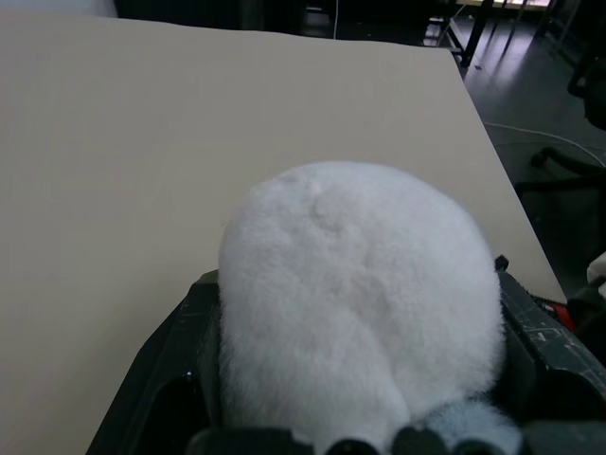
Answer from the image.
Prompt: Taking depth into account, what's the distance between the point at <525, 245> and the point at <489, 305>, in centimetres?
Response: 23.2 centimeters

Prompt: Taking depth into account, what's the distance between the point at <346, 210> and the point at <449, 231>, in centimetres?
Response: 2.0 centimeters

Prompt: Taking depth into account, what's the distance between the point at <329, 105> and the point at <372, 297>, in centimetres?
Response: 32.0 centimeters

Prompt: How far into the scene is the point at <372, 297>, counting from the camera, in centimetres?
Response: 6.2 centimeters

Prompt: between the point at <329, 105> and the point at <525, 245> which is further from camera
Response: The point at <329, 105>

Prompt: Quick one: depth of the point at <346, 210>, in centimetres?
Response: 6.8 centimeters

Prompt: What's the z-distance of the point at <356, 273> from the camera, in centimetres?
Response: 6.4 centimeters

